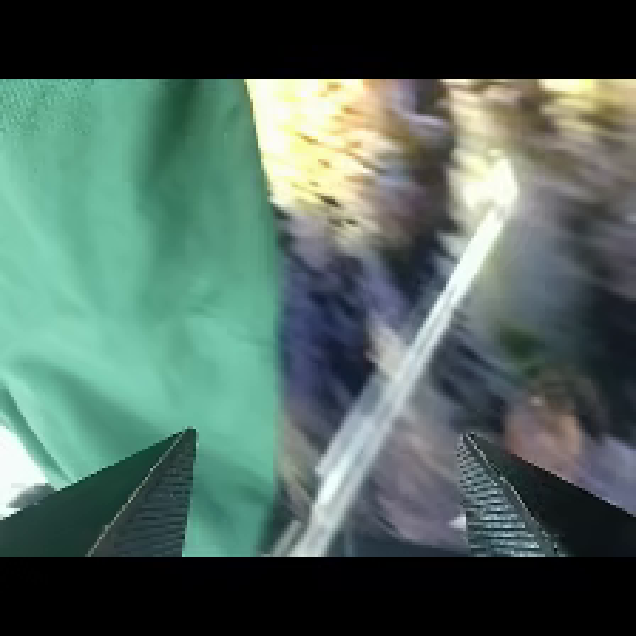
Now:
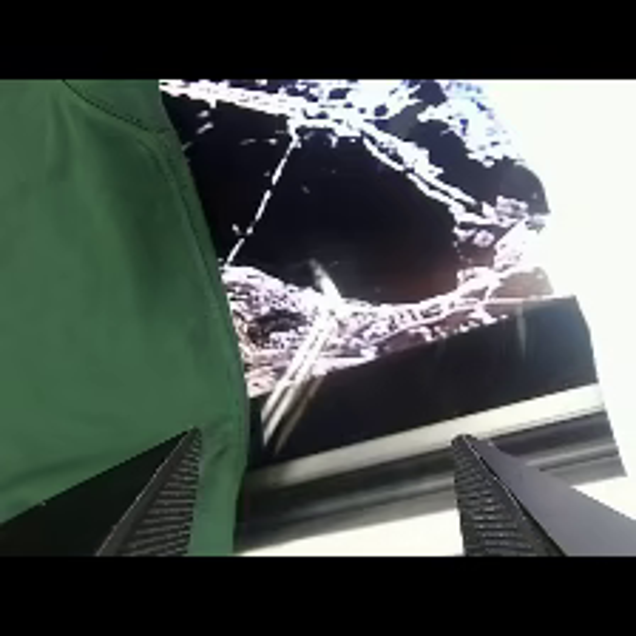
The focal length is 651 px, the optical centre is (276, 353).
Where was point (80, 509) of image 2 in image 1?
on the gripper
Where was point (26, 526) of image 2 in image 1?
on the gripper
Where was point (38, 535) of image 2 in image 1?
on the gripper
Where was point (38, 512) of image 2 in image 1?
on the gripper
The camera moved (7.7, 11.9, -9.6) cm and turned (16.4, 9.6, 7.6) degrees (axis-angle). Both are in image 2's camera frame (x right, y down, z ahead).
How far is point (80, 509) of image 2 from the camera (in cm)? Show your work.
Same point in image 1: it moves with the camera, so can't triangulate
Depth by eye ≈ 11.5 cm
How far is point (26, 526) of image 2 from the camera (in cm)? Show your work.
Same point in image 1: it moves with the camera, so can't triangulate
Depth by eye ≈ 10.9 cm
